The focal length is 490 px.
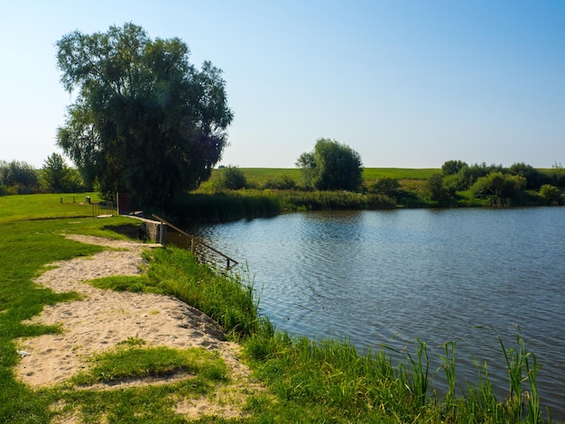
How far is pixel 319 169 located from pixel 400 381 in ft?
231

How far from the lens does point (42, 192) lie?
67750 millimetres

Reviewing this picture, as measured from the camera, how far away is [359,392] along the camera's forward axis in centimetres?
758

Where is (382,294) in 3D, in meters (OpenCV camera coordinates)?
(3.60, 2.98, 17.69)

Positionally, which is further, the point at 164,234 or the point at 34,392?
the point at 164,234

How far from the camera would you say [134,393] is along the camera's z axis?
7.02 meters

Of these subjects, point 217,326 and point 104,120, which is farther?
point 104,120

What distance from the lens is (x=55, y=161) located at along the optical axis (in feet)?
225

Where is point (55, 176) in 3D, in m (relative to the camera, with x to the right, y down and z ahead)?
(-30.80, -4.84, 66.56)

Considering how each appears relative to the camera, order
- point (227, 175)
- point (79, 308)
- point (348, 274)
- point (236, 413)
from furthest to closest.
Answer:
point (227, 175), point (348, 274), point (79, 308), point (236, 413)

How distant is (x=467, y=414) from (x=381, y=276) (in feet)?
45.9

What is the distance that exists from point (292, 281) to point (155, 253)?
5696 millimetres

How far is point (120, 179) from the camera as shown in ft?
145

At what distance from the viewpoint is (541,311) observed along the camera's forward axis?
1514 centimetres

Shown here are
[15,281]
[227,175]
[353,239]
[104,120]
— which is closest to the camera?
[15,281]

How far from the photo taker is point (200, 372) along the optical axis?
796cm

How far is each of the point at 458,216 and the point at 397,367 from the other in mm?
48174

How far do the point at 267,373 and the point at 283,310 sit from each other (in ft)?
23.8

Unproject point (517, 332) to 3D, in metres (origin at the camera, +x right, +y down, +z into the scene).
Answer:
(6.37, 3.27, 13.30)

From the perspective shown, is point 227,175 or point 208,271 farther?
point 227,175

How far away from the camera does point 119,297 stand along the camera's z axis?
40.8 ft

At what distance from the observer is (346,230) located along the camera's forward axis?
3997cm

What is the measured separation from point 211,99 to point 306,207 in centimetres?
2398
